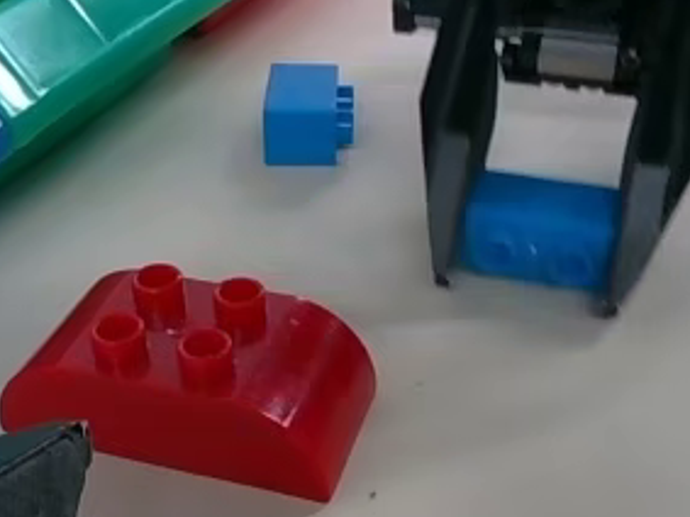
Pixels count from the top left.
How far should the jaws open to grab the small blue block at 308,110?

2.4 cm.

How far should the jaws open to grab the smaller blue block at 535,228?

2.2 cm.

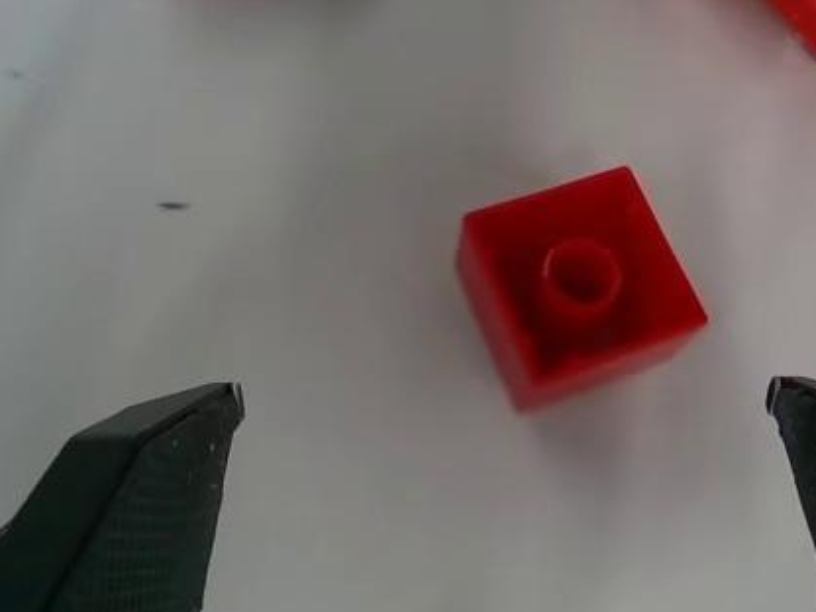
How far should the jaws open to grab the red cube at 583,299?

3.6 cm.

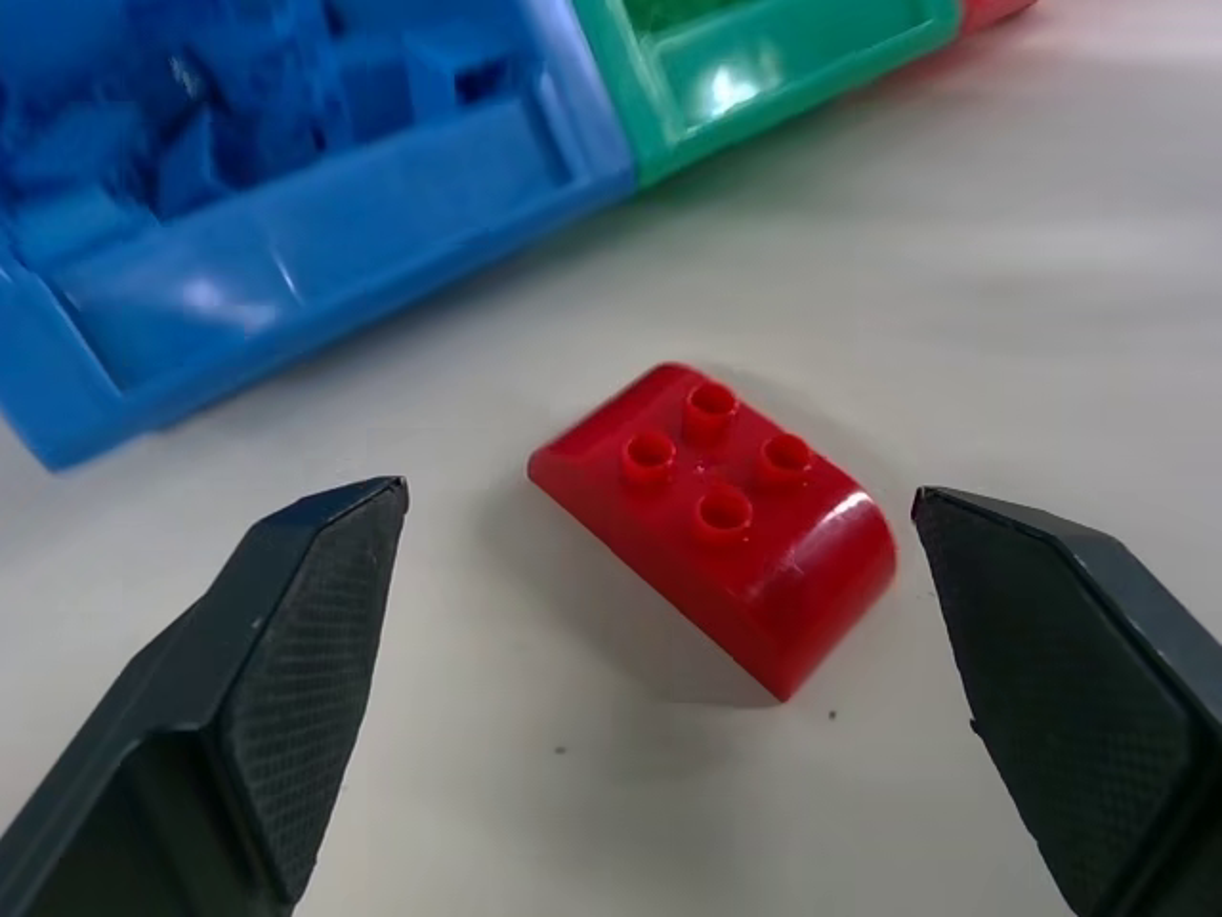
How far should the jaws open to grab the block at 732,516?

3.5 cm.

